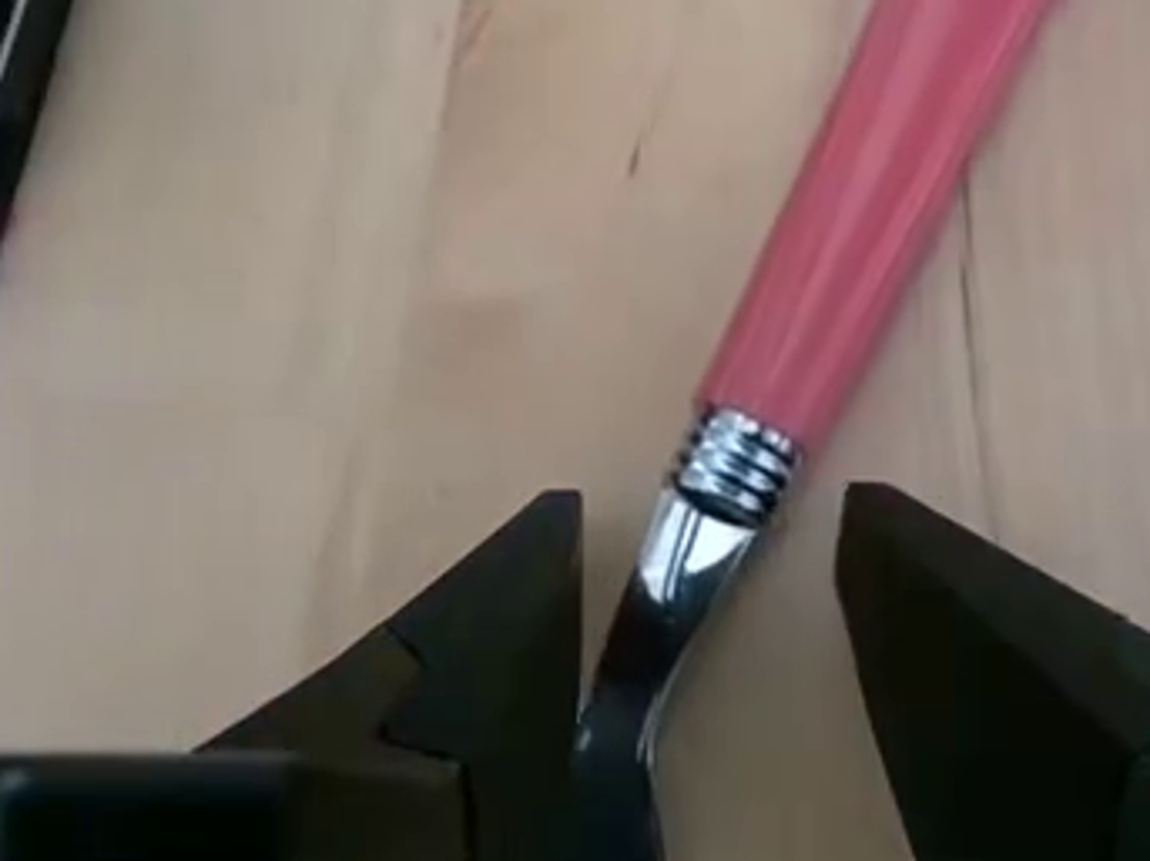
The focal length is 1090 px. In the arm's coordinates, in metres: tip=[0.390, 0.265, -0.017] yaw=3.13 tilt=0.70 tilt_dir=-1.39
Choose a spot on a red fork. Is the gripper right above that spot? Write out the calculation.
Red fork: pixel (906, 132)
Where the gripper would land: (728, 525)
Offset right in the image ≈ 0.019 m
Offset up in the image ≈ 0.034 m
Image right, in the arm's axes = (cos(yaw), sin(yaw)) = (cos(3.13), sin(3.13)) = (-1.000, 0.012)
Image up, in the arm's axes = (-sin(yaw), cos(yaw)) = (-0.012, -1.000)
Move = offset right * image right + offset up * image up = 0.019 * (-1.000, 0.012) + 0.034 * (-0.012, -1.000) = (-0.019, -0.034) m
Goal = tip + move = (0.390, 0.265) + (-0.019, -0.034) = (0.371, 0.231) m
Distance to move = sqrt((-0.019)^2 + (-0.034)^2) = 0.039 m
Lined up (within 0.02 m)? 0.039 >= 0.02, so no
